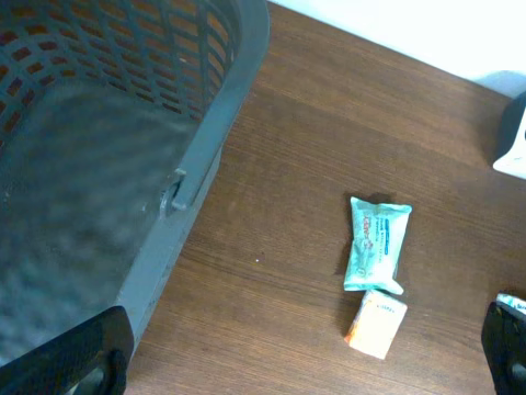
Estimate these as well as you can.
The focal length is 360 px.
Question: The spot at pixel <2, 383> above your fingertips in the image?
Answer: No

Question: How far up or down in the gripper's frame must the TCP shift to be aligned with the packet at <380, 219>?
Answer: Down by 17.0 cm

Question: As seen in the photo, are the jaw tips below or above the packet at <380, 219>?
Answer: Below

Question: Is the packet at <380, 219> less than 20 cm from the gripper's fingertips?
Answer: No

